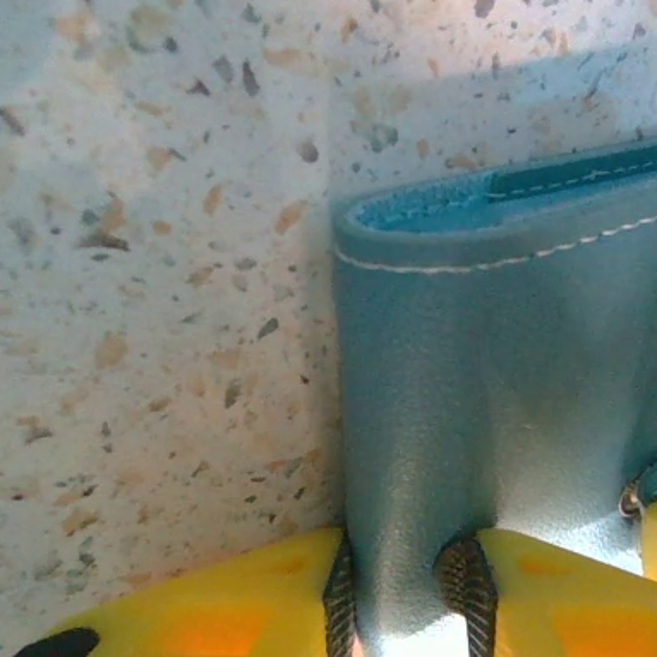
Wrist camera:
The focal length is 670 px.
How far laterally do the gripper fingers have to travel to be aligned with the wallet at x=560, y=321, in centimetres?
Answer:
1.6cm right
